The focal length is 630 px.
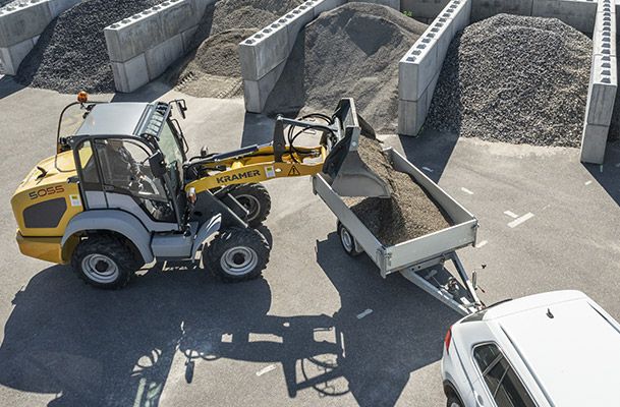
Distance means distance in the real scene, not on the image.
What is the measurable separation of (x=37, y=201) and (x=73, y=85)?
9182 millimetres

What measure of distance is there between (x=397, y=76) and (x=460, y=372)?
381 inches

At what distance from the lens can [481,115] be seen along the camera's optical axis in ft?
45.8

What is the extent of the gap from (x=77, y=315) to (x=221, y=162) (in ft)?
10.3

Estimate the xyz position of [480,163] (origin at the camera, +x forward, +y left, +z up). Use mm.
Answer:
(12727, -3439, 814)

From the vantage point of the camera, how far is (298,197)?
11.9 meters

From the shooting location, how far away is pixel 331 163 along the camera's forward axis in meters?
8.91

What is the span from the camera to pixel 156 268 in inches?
399

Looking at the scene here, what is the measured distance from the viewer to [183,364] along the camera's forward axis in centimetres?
838

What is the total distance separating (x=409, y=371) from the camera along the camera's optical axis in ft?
26.4

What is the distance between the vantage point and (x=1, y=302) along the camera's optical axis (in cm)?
963

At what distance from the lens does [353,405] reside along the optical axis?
25.0 ft

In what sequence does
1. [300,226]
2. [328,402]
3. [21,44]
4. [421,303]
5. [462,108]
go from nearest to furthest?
[328,402]
[421,303]
[300,226]
[462,108]
[21,44]

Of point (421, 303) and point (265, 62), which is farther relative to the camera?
point (265, 62)

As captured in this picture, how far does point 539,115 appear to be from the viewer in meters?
13.6

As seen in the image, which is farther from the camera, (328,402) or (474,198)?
(474,198)

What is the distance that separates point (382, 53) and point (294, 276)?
7.80 meters

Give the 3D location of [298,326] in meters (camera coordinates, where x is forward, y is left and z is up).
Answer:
(8.90, 0.16, -1.74)

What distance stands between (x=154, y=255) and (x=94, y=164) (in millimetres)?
1597

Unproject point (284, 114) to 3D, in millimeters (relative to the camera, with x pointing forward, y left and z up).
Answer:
(15203, 615, 2153)

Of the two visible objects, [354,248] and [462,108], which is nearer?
[354,248]

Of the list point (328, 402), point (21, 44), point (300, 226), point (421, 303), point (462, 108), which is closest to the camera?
point (328, 402)

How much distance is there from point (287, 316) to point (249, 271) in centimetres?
101
